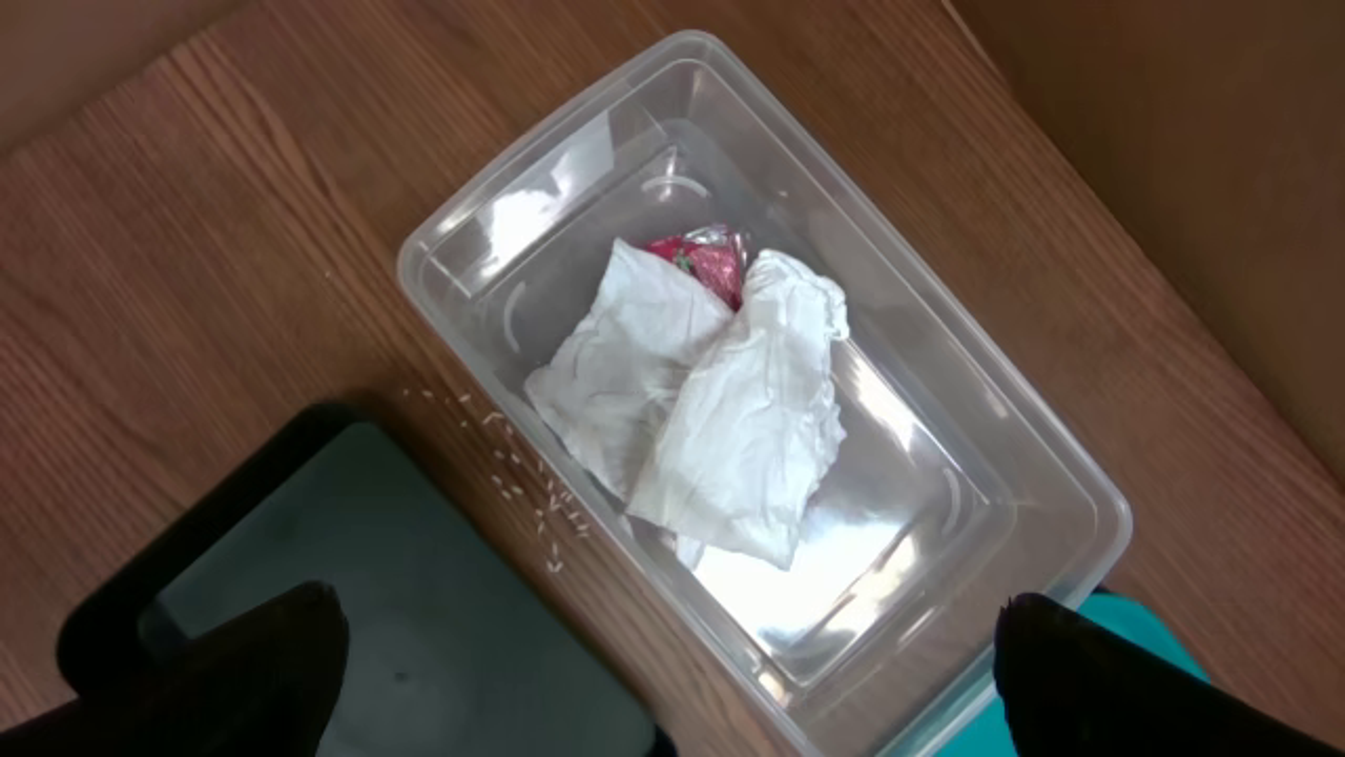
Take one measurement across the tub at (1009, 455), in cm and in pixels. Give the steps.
Physical span ≈ 19.1 cm
Opposite edges: (616, 541), (930, 268)
Span in the image = √((930 - 616)² + (541 - 268)²) = 416 px
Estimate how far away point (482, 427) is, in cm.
39.1
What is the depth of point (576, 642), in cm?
38.1
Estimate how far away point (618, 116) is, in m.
0.332
